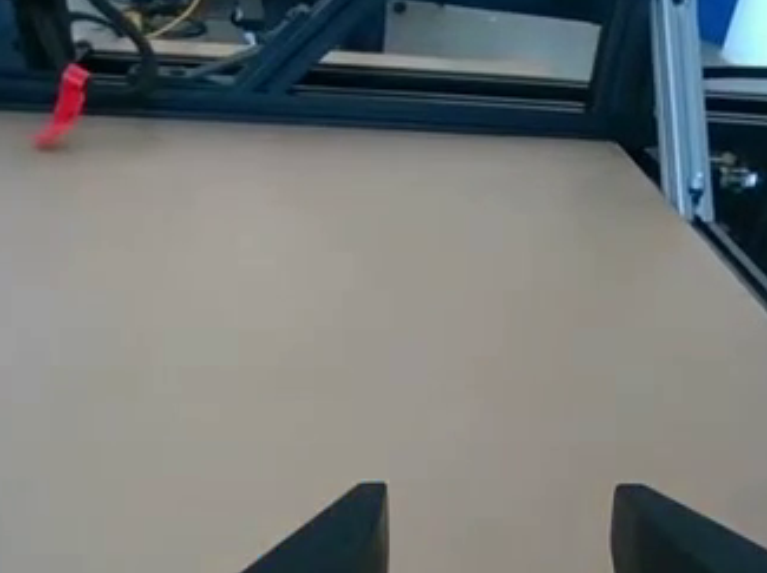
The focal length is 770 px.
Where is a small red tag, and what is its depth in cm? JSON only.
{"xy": [69, 95], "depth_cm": 41.0}
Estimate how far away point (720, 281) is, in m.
0.369
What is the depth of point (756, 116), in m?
0.506
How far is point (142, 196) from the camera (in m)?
0.378
